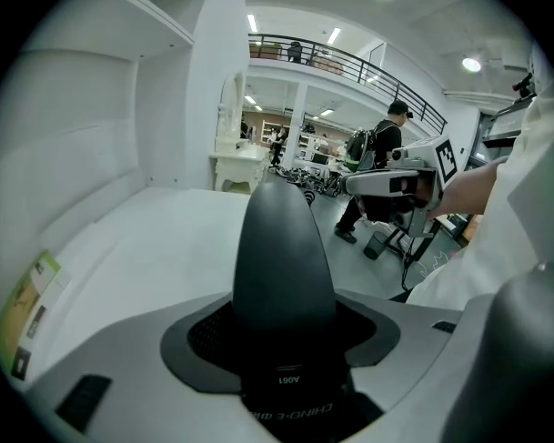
(1) Could you estimate how much farther the point at (211,147) is from the camera than the point at (173,193), in mm?
Solution: 589 mm
(2) Say the depth of the handset at (282,251). Measure in mm.
Solution: 87 mm
(3) How far are the handset at (282,251) and the point at (211,147) from each other, in mm?
Solution: 1252 mm
(4) If you measured from the camera, would the point at (189,189) or the point at (320,196) be closer?
Solution: The point at (189,189)
(5) What's the distance to the point at (314,119) from the camera position, in mm?
Solution: 4127 mm
(6) Is the point at (300,310) nearer the camera than the point at (400,260), or is it the reverse?
Solution: The point at (300,310)
